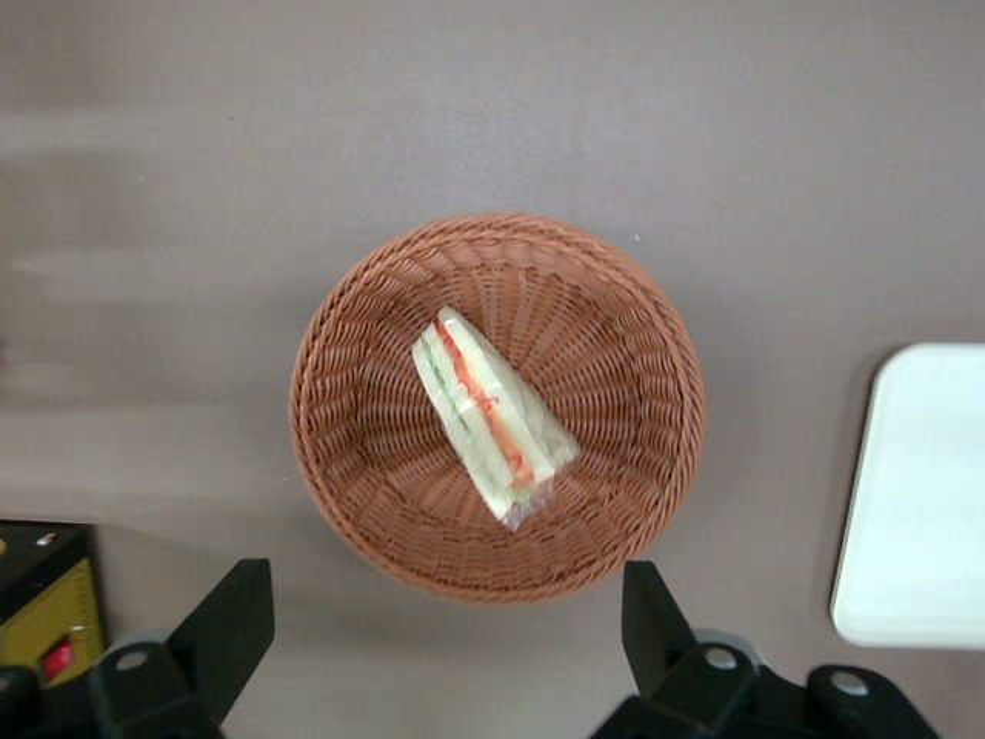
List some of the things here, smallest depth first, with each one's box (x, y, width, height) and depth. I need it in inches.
- wrapped sandwich: [412, 308, 167, 222]; 14.3 in
- brown wicker basket: [289, 214, 416, 390]; 17.6 in
- black and yellow box: [0, 519, 105, 168]; 18.3 in
- white plastic tray: [833, 343, 152, 305]; 19.9 in

